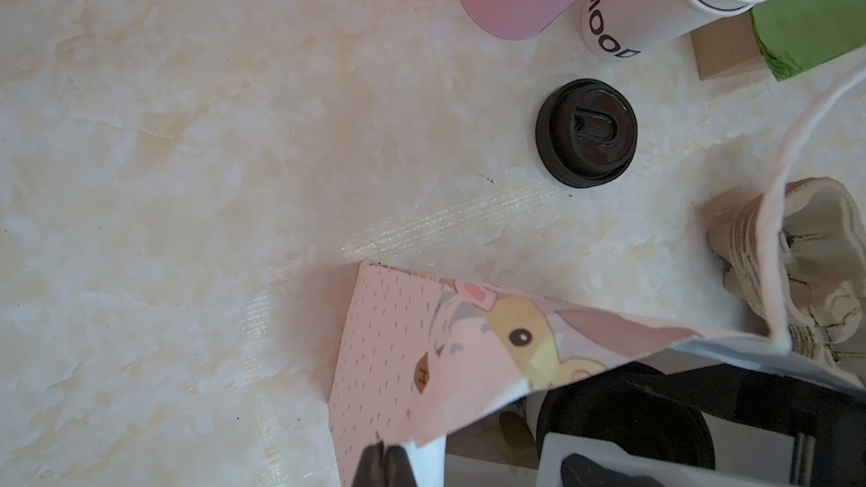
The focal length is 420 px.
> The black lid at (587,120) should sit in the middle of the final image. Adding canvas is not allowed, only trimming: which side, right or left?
Left.
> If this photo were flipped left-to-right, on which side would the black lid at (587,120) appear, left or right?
Left.
